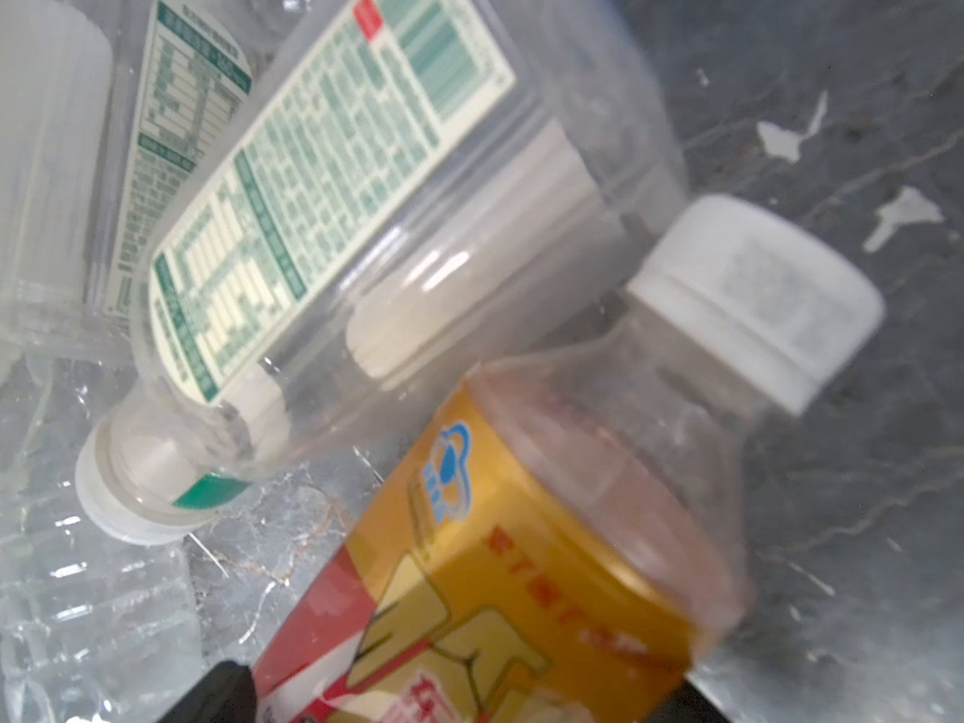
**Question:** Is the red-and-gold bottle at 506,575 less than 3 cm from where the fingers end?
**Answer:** no

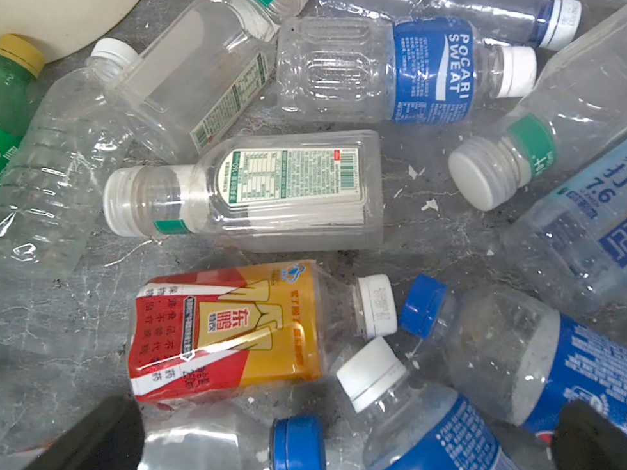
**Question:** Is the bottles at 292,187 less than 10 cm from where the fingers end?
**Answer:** no

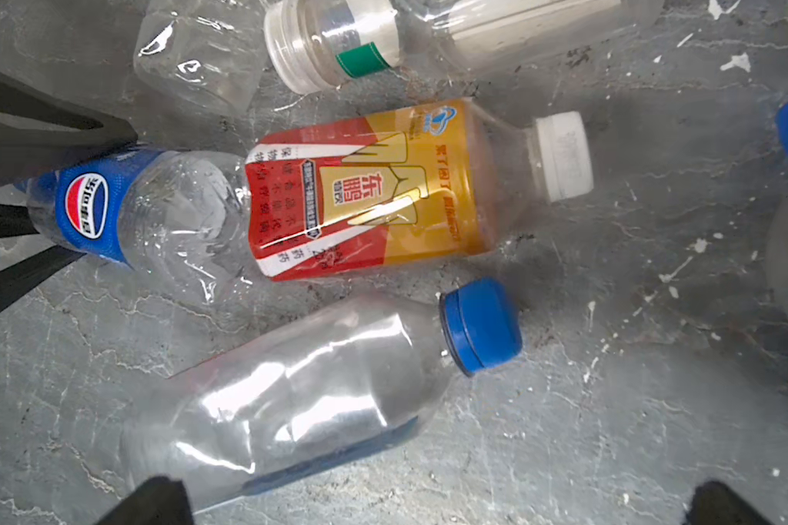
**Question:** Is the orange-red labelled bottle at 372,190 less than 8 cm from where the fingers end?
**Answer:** no

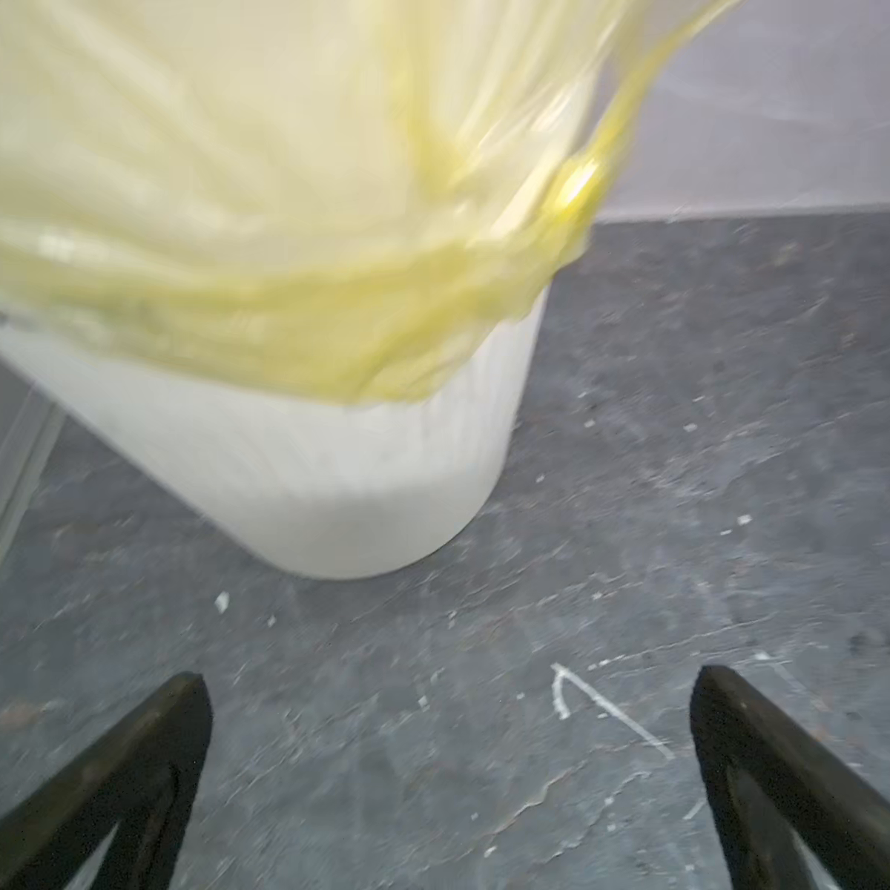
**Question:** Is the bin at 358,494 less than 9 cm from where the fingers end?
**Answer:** no

